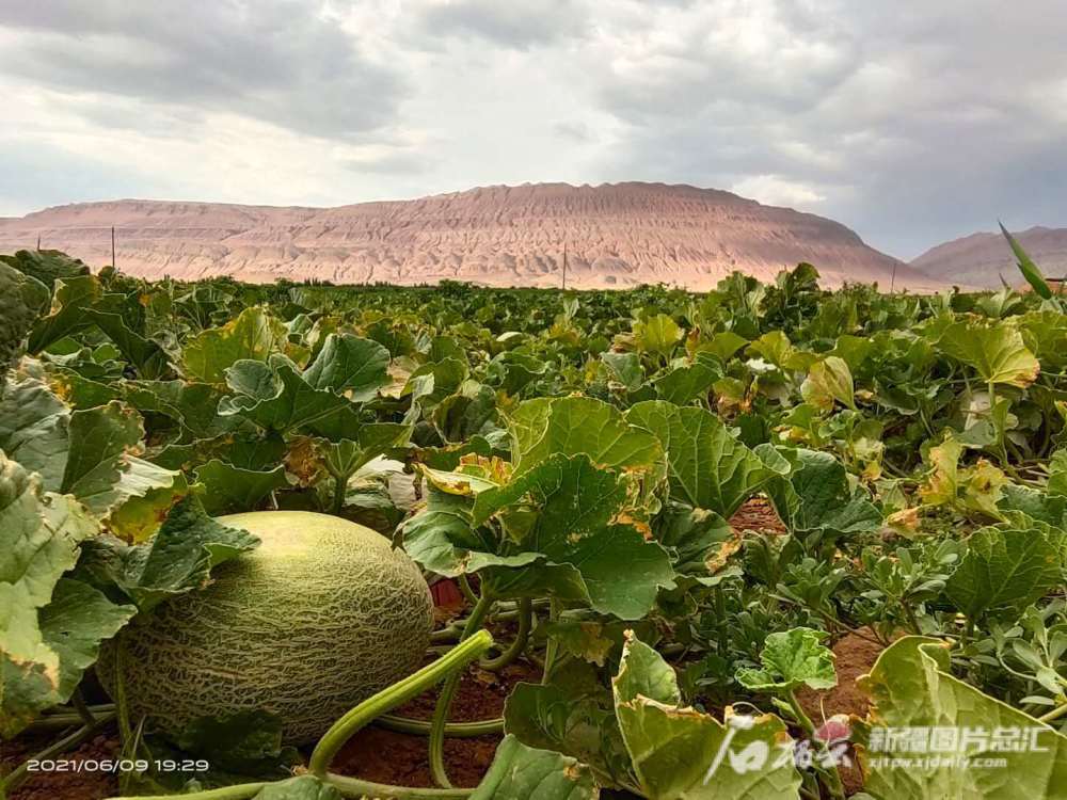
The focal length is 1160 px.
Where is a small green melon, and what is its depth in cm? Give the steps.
Pixel: (280, 629)
Opposite edges: (107, 687), (424, 581)
Apparent size = √((424 - 107)² + (687 - 581)²) = 334 px
Physical size ≈ 26.5 cm
Distance = focal length · physical size / apparent size = 1160 · 26.5 / 334 = 92.0 cm
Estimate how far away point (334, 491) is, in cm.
120.0
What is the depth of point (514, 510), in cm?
79.8
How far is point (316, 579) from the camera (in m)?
0.943
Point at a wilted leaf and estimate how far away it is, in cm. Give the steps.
Pixel: (232, 346)
Opposite edges: (181, 369), (280, 322)
Apparent size = √((280 - 181)² + (369 - 322)²) = 110 px
Physical size ≈ 12.2 cm
Distance = focal length · physical size / apparent size = 1160 · 12.2 / 110 = 128.7 cm
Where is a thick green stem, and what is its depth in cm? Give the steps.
Pixel: (451, 692)
Opposite edges: (434, 782), (483, 588)
Apparent size = √((483 - 434)² + (782 - 588)²) = 200 px
Physical size ≈ 15.0 cm
Distance = focal length · physical size / apparent size = 1160 · 15.0 / 200 = 87.0 cm
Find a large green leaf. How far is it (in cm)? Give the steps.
Pixel: (584, 533)
Opposite edges: (518, 478), (654, 593)
Apparent size = √((654 - 518)² + (593 - 478)²) = 178 px
Physical size ≈ 12.3 cm
Distance = focal length · physical size / apparent size = 1160 · 12.3 / 178 = 80.2 cm
